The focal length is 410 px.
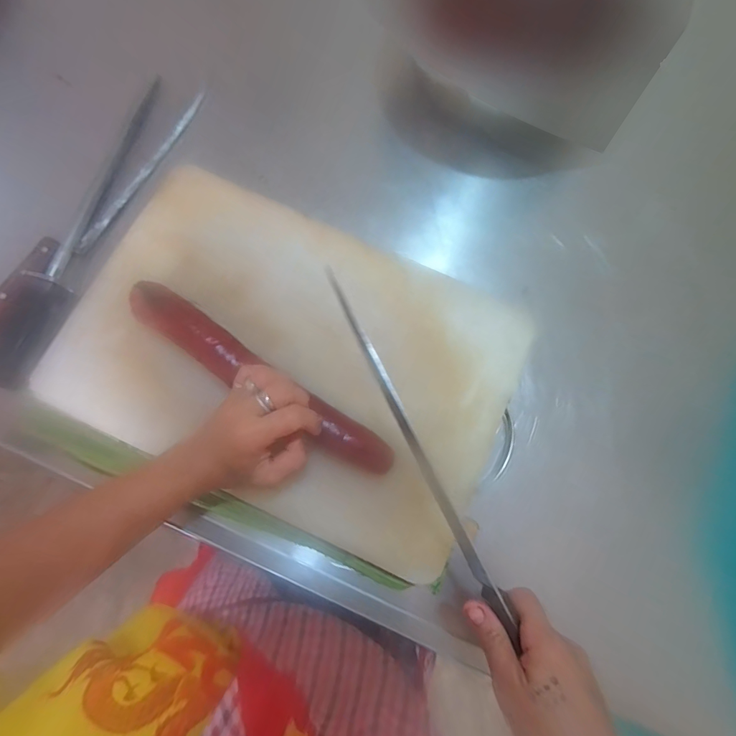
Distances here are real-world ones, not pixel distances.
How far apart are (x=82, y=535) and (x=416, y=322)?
1.131 ft

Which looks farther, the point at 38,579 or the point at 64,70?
the point at 64,70

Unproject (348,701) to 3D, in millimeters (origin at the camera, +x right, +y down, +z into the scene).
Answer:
(-12, 206, 253)

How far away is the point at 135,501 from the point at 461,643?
31.9 centimetres

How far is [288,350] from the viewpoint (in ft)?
1.38

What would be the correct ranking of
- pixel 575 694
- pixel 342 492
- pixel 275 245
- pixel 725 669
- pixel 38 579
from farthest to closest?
1. pixel 725 669
2. pixel 275 245
3. pixel 342 492
4. pixel 38 579
5. pixel 575 694

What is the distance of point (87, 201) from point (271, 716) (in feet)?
1.74

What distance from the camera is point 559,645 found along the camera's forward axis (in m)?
0.28

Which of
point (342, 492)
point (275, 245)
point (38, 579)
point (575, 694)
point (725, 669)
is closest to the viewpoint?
point (575, 694)

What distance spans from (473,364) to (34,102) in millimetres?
653

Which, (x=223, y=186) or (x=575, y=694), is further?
(x=223, y=186)

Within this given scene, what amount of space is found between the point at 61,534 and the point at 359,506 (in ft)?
0.79

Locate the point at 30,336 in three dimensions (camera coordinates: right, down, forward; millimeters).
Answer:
(-355, -33, 430)

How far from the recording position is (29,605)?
11.25 inches

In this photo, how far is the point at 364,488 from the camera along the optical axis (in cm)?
39.6

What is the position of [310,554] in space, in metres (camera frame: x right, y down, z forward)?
(-0.060, 0.197, 0.430)

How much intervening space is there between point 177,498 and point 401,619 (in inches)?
9.83

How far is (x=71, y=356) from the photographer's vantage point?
0.42 m

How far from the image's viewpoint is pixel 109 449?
1.364 feet

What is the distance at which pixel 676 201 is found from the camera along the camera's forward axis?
50.4cm

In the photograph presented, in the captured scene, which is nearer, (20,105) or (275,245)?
(275,245)

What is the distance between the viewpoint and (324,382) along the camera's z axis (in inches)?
16.17

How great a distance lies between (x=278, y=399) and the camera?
33.0 centimetres
